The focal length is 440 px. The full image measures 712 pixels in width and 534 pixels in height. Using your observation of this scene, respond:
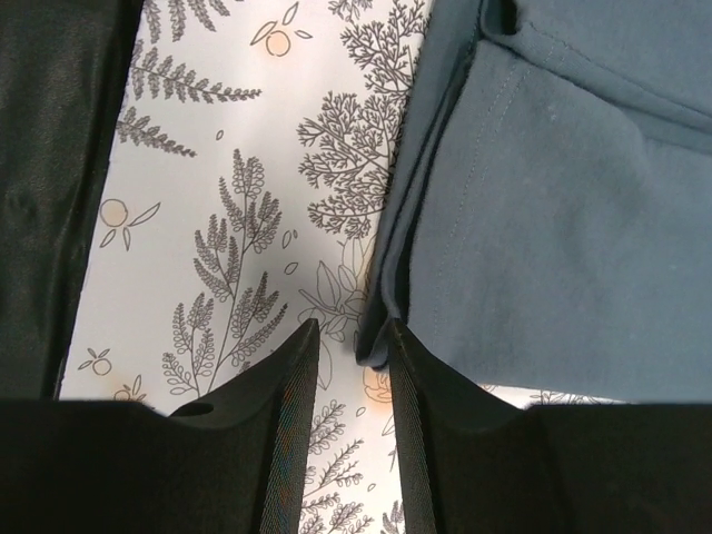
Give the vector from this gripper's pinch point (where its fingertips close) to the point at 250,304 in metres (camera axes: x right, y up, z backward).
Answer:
(-0.035, 0.008, -0.004)

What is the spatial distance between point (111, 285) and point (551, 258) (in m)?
0.165

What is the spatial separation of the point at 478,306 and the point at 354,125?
8.7cm

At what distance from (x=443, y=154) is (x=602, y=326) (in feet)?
0.385

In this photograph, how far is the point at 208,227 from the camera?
143mm

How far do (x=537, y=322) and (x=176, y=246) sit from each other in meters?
0.148

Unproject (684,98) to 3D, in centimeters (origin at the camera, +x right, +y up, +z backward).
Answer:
(12.7, 6.7, -16.7)

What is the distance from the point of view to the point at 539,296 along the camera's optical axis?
185 millimetres

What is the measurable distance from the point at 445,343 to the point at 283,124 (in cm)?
10.3

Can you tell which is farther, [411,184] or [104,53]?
[411,184]

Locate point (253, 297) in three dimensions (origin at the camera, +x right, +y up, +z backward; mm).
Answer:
(-36, -9, -152)

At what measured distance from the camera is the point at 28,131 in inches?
4.88

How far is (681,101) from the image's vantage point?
0.166 m

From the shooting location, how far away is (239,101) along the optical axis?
13.6cm

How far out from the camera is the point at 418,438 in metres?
0.073

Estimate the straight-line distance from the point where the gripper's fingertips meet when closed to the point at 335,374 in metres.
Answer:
0.028

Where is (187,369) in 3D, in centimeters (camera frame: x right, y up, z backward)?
(-5.9, -3.4, -15.3)

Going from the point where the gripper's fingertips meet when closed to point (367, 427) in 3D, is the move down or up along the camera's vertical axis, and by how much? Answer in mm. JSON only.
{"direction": "down", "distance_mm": 44}

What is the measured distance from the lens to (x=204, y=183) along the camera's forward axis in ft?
0.457

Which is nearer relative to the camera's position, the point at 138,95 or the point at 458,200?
the point at 138,95

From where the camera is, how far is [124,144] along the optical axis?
131 millimetres

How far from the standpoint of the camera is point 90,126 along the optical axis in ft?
0.419

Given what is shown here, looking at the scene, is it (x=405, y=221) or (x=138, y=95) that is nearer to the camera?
(x=138, y=95)

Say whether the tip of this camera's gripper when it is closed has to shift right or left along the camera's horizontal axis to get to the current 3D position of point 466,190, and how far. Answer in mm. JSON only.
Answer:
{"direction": "right", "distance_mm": 41}
